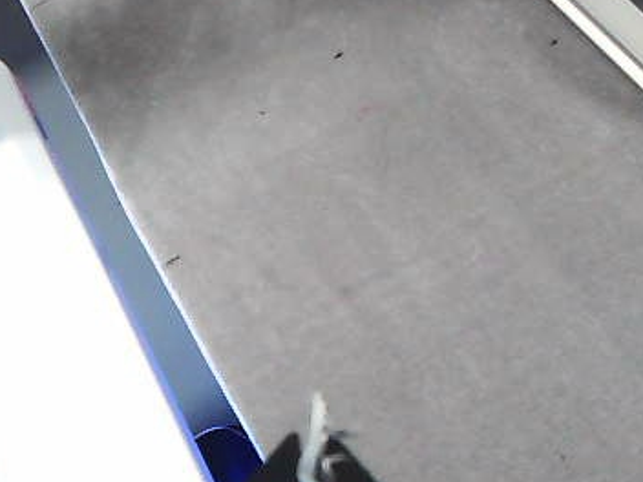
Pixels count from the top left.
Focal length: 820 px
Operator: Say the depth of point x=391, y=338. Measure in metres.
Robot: 0.417 m
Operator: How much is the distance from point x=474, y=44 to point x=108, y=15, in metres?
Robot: 0.236 m
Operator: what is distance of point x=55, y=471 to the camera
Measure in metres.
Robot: 0.416 m
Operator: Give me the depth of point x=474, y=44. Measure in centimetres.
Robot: 48.0 cm
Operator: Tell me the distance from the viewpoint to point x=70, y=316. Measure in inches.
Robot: 17.9 in
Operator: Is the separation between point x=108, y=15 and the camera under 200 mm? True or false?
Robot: false
